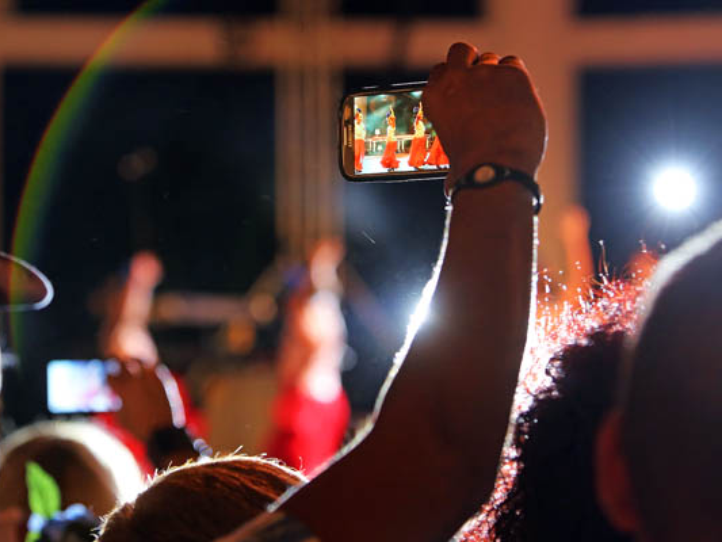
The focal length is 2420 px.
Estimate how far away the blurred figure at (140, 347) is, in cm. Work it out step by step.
Edges: (132, 255), (183, 463)
Real size ≈ 20.9 cm
Size in pixels = √((183 - 132)² + (463 - 255)²) = 214 px
Distance = focal length × real size / size in pixels = 2420 × 20.9 / 214 = 236.3 cm
